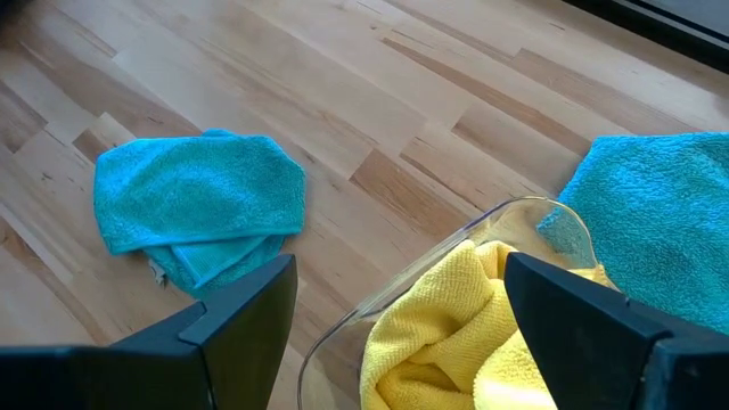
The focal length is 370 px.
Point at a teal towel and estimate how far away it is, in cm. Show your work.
Position in the image: (198, 195)
Endpoints: (99, 226), (303, 201)
Apparent size = sqrt((303 - 99)^2 + (226 - 201)^2) = 206 px
Actual size ≈ 17.4 cm
Distance from the camera = focal length * actual size / apparent size = 370 * 17.4 / 206 = 31.3 cm
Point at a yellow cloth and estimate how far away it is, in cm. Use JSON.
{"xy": [449, 362], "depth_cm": 18.6}
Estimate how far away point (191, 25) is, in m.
0.397
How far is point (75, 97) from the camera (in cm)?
38.0
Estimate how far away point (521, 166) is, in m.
0.312
